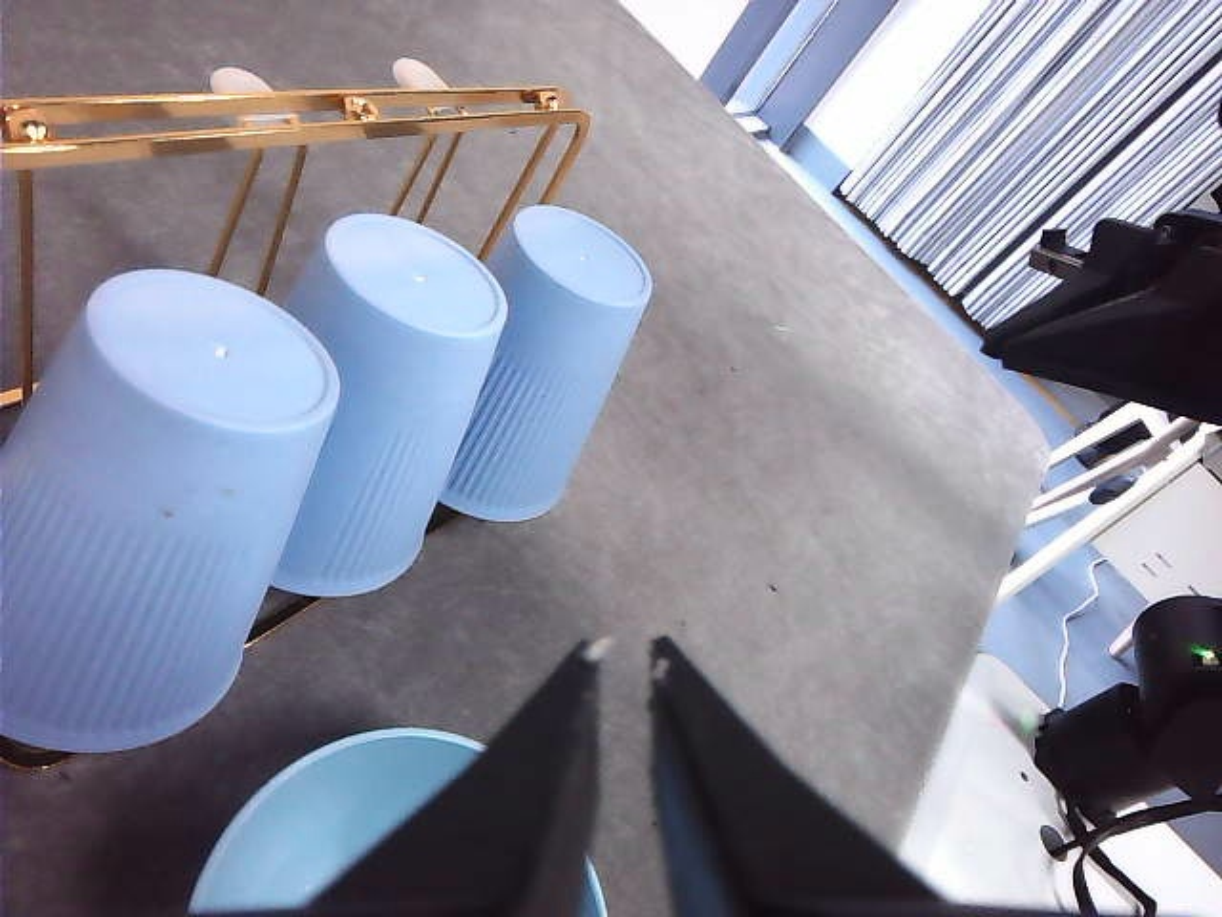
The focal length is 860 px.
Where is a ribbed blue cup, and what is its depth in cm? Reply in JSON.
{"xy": [575, 281], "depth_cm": 30.2}
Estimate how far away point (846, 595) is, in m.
0.533
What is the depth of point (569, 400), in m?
0.325
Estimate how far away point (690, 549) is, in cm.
48.1
